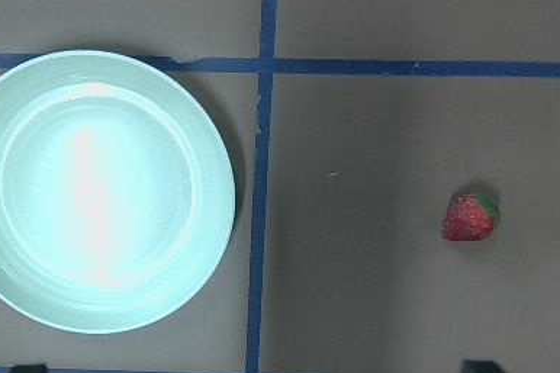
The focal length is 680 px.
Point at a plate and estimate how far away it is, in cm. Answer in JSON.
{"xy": [90, 177], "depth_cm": 47.4}
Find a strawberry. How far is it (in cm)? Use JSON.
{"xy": [473, 216], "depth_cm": 44.7}
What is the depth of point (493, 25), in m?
0.441
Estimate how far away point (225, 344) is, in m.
0.511
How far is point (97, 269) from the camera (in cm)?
49.2
